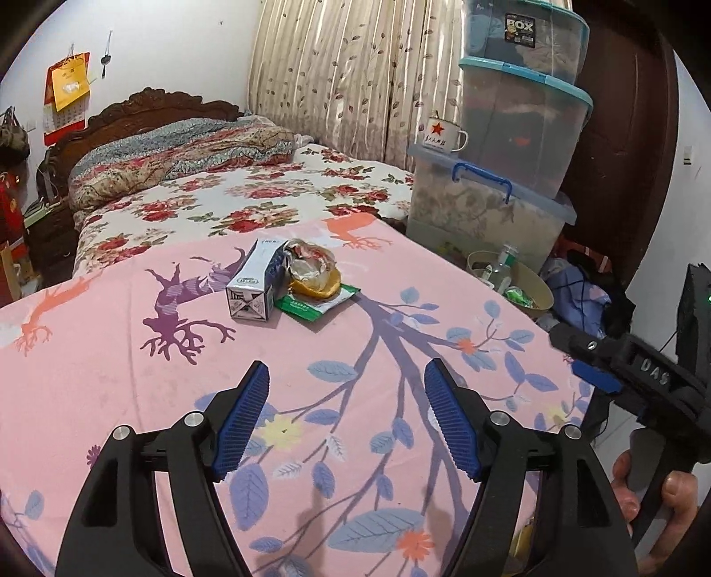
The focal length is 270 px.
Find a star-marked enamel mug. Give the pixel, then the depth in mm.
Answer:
(440, 133), 567 mm

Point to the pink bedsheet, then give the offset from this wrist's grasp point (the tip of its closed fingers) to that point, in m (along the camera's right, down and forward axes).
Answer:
(133, 355), offset (-0.228, 0.025, 0.089)

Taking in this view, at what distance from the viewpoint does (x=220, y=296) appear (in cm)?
32.3

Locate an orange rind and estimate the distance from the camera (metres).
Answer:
(313, 277), 0.324 metres

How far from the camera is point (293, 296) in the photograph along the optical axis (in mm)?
331

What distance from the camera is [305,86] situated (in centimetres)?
141.4

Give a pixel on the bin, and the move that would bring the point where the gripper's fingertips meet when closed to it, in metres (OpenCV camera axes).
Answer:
[511,279], offset (0.390, -0.080, 0.439)

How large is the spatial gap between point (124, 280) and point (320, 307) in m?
0.323

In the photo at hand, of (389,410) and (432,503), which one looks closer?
(432,503)

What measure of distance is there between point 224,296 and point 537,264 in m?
0.678

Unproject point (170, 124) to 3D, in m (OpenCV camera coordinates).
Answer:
(-1.328, -1.296, 1.392)

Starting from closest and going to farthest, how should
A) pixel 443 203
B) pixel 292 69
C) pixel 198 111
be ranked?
1. pixel 443 203
2. pixel 292 69
3. pixel 198 111

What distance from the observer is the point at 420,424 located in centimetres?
21.9

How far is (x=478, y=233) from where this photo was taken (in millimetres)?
611

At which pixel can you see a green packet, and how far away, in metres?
[318, 304], 0.322 metres

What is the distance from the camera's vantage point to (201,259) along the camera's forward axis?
399 millimetres

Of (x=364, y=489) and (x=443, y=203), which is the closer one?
(x=364, y=489)

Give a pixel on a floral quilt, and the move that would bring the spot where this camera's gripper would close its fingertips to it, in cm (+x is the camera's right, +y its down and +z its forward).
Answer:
[178, 151], offset (-102.5, -92.5, 109.6)

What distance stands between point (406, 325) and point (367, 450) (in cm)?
16.7

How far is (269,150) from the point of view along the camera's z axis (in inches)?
52.15

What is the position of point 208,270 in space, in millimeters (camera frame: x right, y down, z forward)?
(-210, -42, 370)

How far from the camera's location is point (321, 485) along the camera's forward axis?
16.5 cm

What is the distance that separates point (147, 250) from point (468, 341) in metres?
0.683
